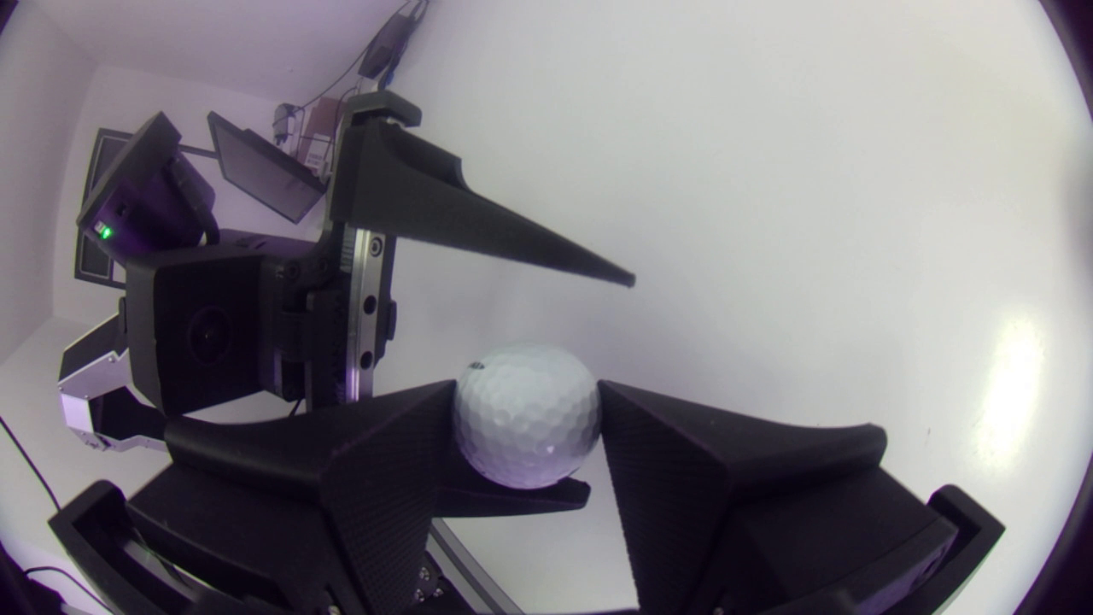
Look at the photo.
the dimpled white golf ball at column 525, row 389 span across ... 4.6cm
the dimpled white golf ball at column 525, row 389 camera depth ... 11.1cm
